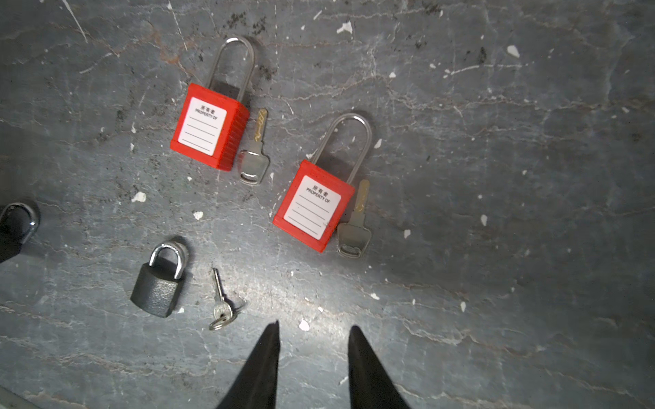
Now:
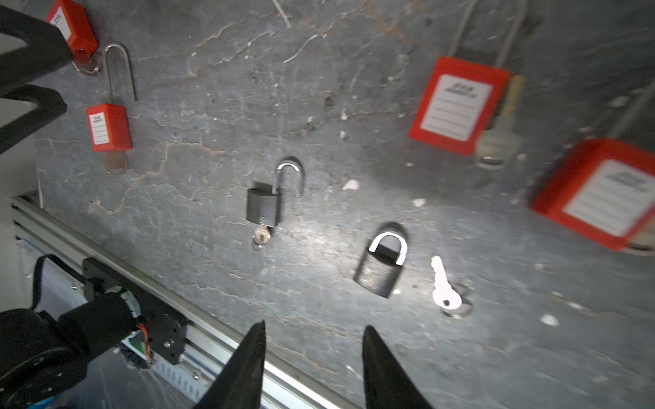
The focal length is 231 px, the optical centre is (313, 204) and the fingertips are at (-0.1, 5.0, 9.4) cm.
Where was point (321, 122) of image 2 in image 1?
[112, 134]
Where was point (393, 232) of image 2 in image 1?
[169, 244]
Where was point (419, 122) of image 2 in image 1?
[177, 136]
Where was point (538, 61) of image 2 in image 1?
[275, 100]
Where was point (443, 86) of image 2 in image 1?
[193, 106]
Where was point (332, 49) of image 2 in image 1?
[125, 68]
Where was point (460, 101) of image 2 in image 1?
[206, 121]
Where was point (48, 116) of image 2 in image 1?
out of view
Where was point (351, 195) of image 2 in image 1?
[139, 208]
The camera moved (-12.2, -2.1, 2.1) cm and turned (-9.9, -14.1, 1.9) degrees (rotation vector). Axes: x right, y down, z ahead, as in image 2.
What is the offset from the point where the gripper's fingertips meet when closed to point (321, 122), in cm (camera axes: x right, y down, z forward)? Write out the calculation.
Match in image 1: (112, 134)
Lens distortion: small
Corrected for the turn = (112, 134) rotated by (9.9, 14.1, -1.9) degrees = (185, 108)
Disparity in x = 185 - 321 = -136 px
Pixels from centre = 185 - 313 = -128 px
Depth = (focal length × move right - pixels from centre × move ahead) / disparity = (231 × (-12.2) - (-128) × 2.1) / (-136) = (-2818.2 - (-268.8)) / (-136) = -2549.4 / (-136) = 18.7 cm
Right of the camera ≈ 0.6 cm
Down from the camera ≈ -6.2 cm
Offset = (right, down, depth) - fingertips = (0.6, -6.2, 18.7) - (-0.1, 5.0, 9.4) = (0.7, -11.2, 9.3) cm
Between the fingers? no
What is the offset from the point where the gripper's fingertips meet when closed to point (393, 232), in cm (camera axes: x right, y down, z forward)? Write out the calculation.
Match in image 1: (169, 244)
Lens distortion: small
Corrected for the turn = (169, 244) rotated by (9.9, 14.1, -1.9) degrees = (241, 205)
Disparity in x = 241 - 393 = -152 px
Pixels from centre = 241 - 313 = -72 px
Depth = (focal length × move right - pixels from centre × move ahead) / disparity = (231 × (-12.2) - (-72) × 2.1) / (-152) = (-2818.2 - (-151.2)) / (-152) = -2667 / (-152) = 17.5 cm
Right of the camera = (x - centre x) × depth / focal length = (393 - 313) × 17.5 / 231 = 6.1 cm
Down from the camera = (y - centre y) × depth / focal length = (232 - 204) × 17.5 / 231 = 2.1 cm
Offset = (right, down, depth) - fingertips = (6.1, 2.1, 17.5) - (-0.1, 5.0, 9.4) = (6.2, -2.9, 8.1) cm
Between the fingers? no
